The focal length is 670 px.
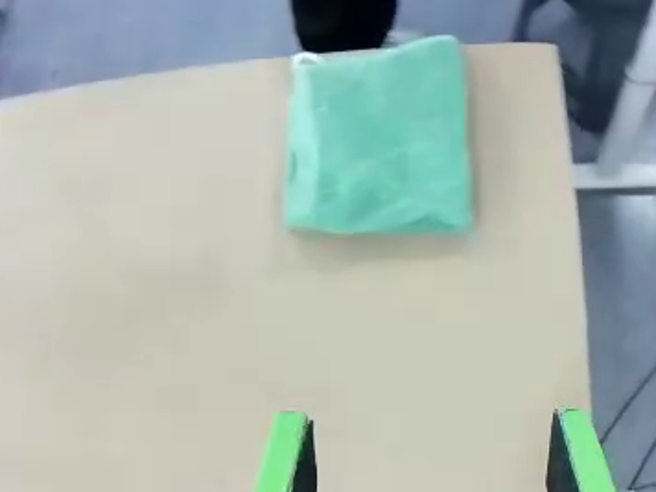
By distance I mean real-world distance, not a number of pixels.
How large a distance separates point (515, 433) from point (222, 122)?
0.408 metres

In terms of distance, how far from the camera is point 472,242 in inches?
22.35

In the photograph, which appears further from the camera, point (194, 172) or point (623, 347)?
point (623, 347)

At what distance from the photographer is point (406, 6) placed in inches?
68.39

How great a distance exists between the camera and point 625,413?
49.90 inches

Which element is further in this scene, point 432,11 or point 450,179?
point 432,11

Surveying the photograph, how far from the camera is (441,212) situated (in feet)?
1.821

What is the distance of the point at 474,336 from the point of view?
541mm

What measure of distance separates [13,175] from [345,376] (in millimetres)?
447

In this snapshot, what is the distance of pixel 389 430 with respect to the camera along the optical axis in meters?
0.531

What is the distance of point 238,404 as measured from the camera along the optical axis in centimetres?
56.5

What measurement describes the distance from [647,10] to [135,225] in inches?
41.23

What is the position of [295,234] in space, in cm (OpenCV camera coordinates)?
(-3.0, -1.0, 60.5)

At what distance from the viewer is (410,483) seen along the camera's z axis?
1.682 ft

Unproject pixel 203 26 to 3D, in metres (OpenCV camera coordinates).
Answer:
(-0.374, -0.640, 1.866)

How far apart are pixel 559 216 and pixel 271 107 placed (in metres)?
0.298

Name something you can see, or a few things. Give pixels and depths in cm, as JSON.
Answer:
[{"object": "folded mint-green terry towel", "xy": [378, 137], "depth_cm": 59.8}]

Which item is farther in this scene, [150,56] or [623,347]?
[150,56]
